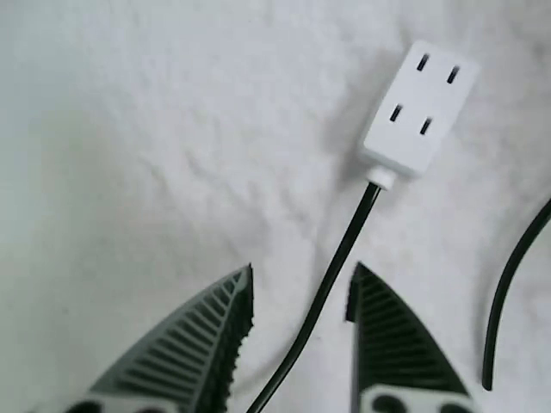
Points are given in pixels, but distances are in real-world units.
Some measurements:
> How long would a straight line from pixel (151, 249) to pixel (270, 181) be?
Taking depth into account, pixel (151, 249) and pixel (270, 181) are 7.4 cm apart.
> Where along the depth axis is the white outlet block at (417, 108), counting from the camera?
The range from the camera to the white outlet block at (417, 108) is 14.4 cm.
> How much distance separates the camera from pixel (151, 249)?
The camera's distance to pixel (151, 249) comes out to 20.4 cm.
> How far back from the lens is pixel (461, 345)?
The estimated depth of pixel (461, 345) from the camera is 17.0 cm.
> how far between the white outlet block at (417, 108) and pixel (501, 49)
A straight line from the white outlet block at (417, 108) to pixel (501, 49) would be 5.0 cm long.
